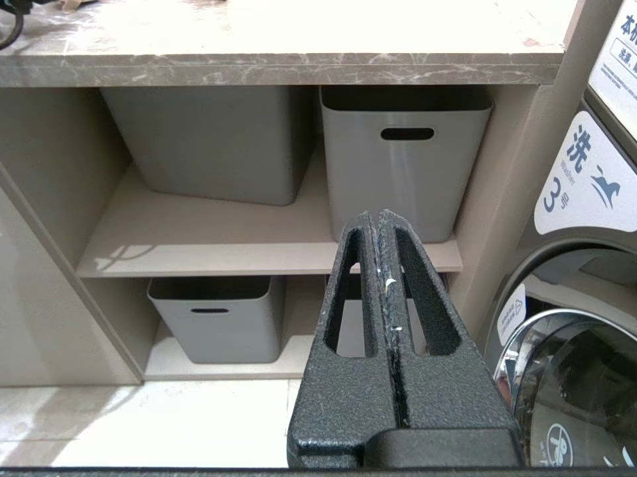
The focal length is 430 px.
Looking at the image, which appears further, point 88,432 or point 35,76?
point 88,432

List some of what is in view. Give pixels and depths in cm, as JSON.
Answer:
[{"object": "shelves", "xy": [180, 244], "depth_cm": 86.3}]

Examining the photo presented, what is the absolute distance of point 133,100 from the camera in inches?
30.49

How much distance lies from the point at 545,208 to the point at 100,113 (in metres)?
0.86

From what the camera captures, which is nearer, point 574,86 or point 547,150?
point 574,86

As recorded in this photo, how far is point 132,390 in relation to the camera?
1121 millimetres

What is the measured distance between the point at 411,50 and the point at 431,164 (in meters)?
0.25

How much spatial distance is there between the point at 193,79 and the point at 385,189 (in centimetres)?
36.1

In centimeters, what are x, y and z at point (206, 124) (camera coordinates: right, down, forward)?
(-20.2, -20.7, 78.7)

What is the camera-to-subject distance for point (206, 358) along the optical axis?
3.617ft

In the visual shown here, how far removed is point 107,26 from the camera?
522 millimetres

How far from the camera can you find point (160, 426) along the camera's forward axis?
41.55 inches

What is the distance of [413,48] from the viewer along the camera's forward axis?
468mm

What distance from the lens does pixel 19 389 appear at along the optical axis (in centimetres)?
113.4

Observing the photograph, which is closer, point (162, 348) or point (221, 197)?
point (221, 197)

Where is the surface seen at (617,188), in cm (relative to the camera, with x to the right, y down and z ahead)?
(25.7, -4.3, 35.5)

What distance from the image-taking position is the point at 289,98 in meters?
0.76

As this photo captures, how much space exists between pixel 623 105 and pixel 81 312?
944 mm
